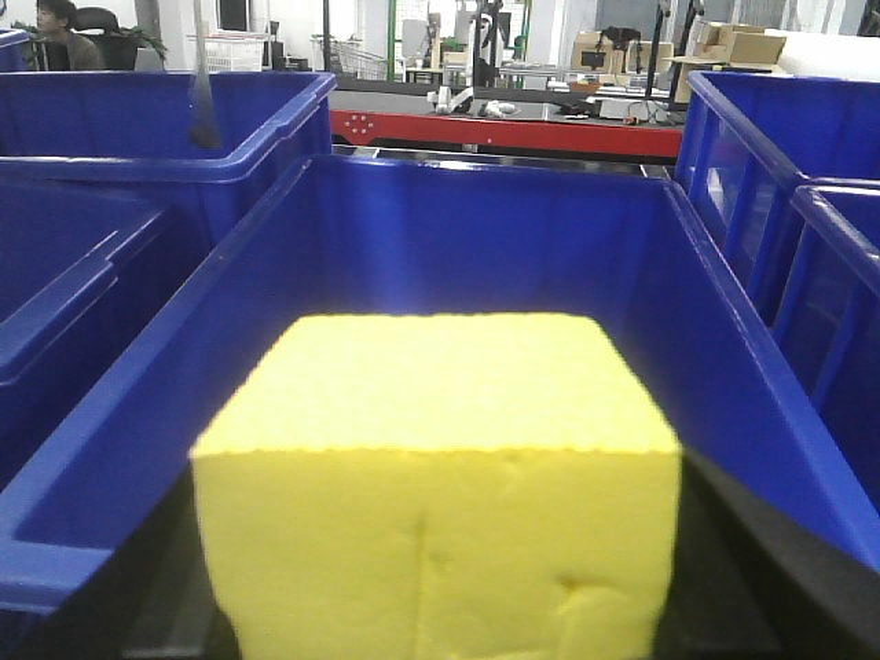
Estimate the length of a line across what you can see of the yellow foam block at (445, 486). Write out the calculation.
True span ≈ 5.4 cm
Edge pixels: (197, 486), (678, 486)
Span in pixels = 678 - 197 = 481 px
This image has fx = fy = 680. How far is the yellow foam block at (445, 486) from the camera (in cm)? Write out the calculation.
Depth = focal length · true span / span in pixels = 680 · 5.4 / 481 = 7.6 cm
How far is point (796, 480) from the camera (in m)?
0.317
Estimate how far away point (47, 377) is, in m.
0.403
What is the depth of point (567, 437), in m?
0.075
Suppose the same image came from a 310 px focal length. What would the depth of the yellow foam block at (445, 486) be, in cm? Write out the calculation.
Depth = focal length · true span / span in pixels = 310 · 5.4 / 481 = 3.5 cm
